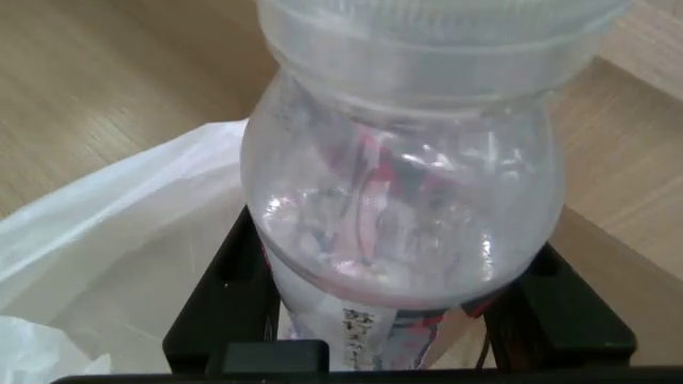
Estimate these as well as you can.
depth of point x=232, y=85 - 39.0cm
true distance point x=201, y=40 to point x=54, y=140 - 19.2cm
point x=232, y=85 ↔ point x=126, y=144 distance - 12.6cm
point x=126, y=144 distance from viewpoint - 33.3cm
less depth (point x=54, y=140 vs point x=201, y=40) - point x=54, y=140
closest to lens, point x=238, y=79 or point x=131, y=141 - point x=131, y=141
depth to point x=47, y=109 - 33.7cm
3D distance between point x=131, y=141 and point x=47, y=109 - 9.1cm
